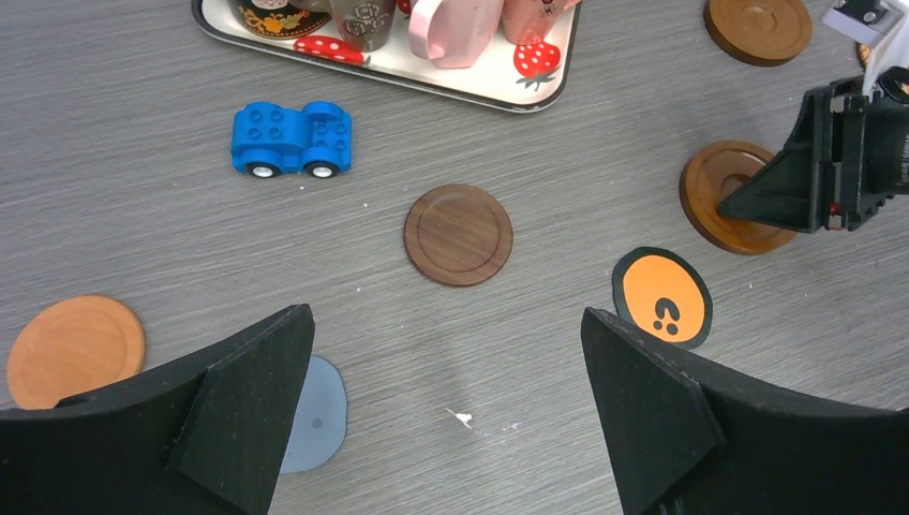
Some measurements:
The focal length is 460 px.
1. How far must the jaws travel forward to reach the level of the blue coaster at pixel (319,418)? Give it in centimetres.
4.5
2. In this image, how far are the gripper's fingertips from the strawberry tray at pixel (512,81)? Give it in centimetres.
34.6
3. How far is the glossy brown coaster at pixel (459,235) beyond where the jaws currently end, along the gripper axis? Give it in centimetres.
17.9
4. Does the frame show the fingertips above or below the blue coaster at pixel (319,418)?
above
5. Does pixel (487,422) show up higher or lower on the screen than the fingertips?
lower
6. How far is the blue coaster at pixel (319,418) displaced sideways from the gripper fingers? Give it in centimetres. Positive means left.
+9.4
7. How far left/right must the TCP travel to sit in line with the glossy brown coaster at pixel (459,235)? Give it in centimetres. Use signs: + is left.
-0.8
